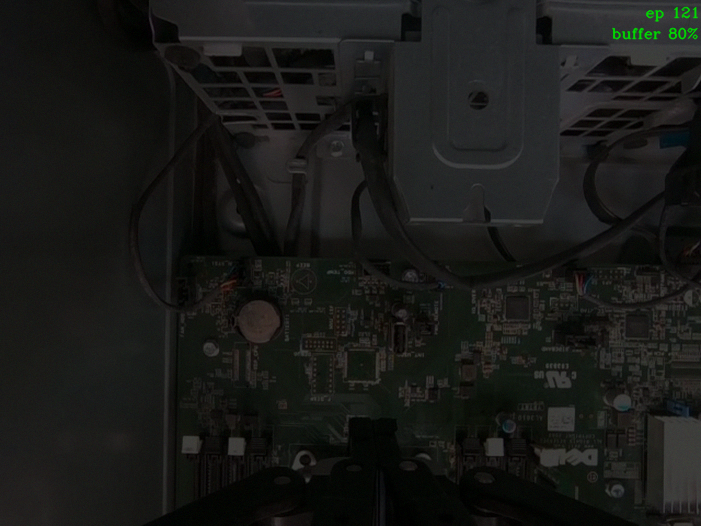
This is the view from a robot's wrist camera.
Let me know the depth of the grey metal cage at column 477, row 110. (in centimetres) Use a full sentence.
The picture puts the grey metal cage at column 477, row 110 at a depth of 12.5cm.
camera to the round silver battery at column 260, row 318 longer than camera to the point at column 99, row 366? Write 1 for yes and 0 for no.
1
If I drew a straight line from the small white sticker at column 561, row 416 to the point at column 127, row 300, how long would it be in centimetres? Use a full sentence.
Taking depth into account, the small white sticker at column 561, row 416 and the point at column 127, row 300 are 20.0cm apart.
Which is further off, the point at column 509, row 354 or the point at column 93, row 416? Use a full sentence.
Comparing the point at column 509, row 354 with the point at column 93, row 416, the object at greater depth is the point at column 509, row 354.
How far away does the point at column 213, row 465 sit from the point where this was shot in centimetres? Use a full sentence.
From where the picture was taken, the point at column 213, row 465 is about 20.3cm away.
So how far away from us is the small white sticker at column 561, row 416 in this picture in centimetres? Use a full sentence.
The distance from the camera to the small white sticker at column 561, row 416 is 20.7cm.
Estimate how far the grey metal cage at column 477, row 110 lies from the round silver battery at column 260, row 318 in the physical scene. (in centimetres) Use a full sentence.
The round silver battery at column 260, row 318 and the grey metal cage at column 477, row 110 sit about 12.9cm from each other.
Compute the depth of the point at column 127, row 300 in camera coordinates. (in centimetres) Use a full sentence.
The depth of the point at column 127, row 300 is 16.7cm.
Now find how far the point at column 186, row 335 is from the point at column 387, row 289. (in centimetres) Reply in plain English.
Straight-line distance, the point at column 387, row 289 to the point at column 186, row 335: 9.9cm.
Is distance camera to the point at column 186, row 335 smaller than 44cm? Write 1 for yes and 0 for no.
1
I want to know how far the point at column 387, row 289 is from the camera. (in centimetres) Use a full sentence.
The point at column 387, row 289 lies at roughly 20.8cm from the camera.
